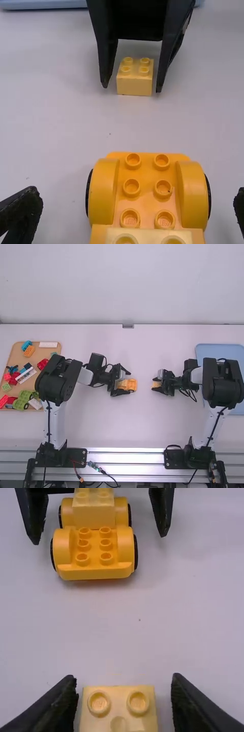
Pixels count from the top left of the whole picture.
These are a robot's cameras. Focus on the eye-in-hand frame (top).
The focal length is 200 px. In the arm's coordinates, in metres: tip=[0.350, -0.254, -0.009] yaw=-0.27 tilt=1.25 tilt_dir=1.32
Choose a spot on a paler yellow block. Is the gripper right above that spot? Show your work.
Paler yellow block: at (149, 238)
Spot straight below the gripper: (137, 202)
Offset right in the image ≈ 0.006 m
Offset up in the image ≈ -0.020 m
Image right, in the arm's axes = (cos(yaw), sin(yaw)) = (cos(-0.27), sin(-0.27)) = (0.964, -0.267)
Image up, in the arm's axes = (-sin(yaw), cos(yaw)) = (0.267, 0.964)
Move = offset right * image right + offset up * image up = 0.006 * (0.964, -0.267) + (-0.020) * (0.267, 0.964) = (0.000, -0.021) m
Goal = tip + move = (0.350, -0.254) + (0.000, -0.021) = (0.350, -0.275) m
Distance to move = sqrt(0.000^2 + (-0.021)^2) = 0.021 m
Lined up (within 0.02 m)? 0.021 >= 0.02, so no
